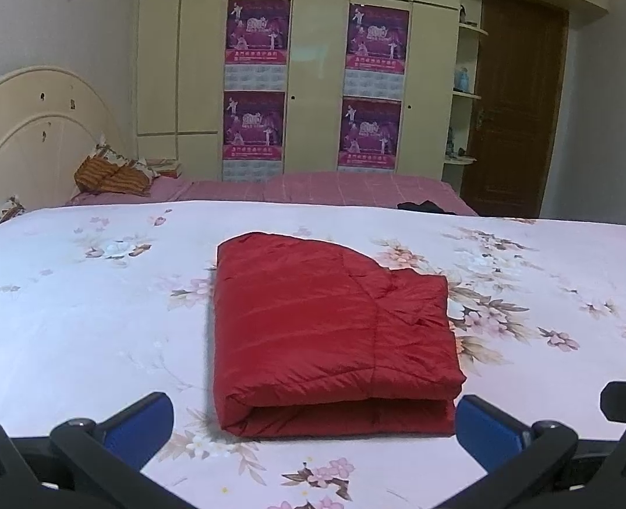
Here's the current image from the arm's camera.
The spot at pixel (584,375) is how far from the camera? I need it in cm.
44.2 cm, roughly.
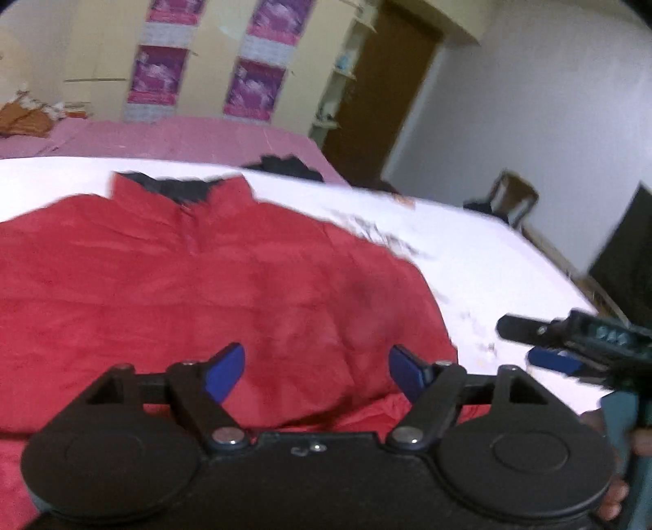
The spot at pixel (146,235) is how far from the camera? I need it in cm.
26.0 cm, roughly.
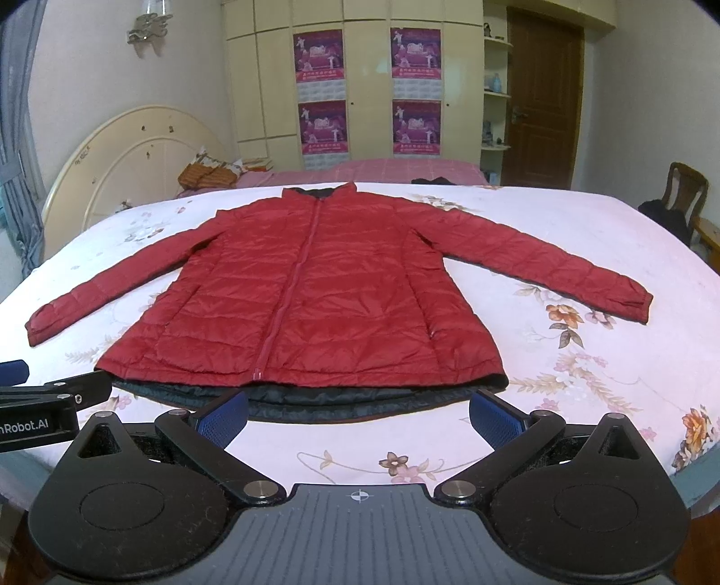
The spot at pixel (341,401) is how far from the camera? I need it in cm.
33.9 cm, roughly.
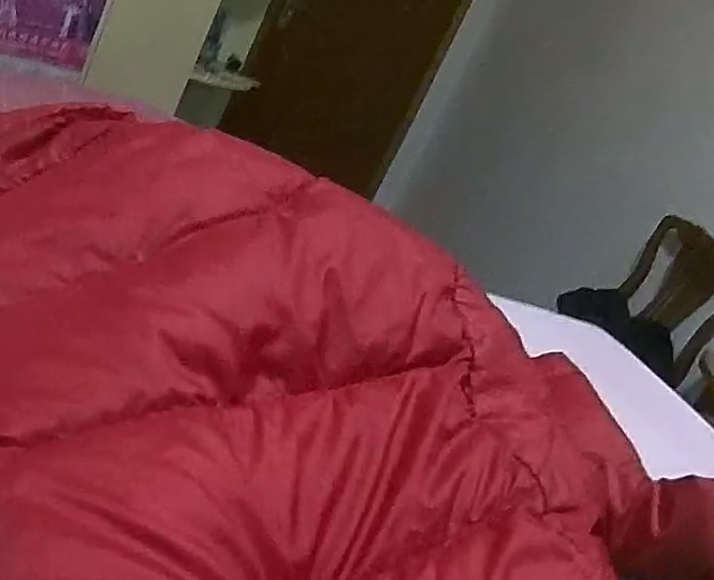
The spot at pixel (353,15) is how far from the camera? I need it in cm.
310.4 cm, roughly.
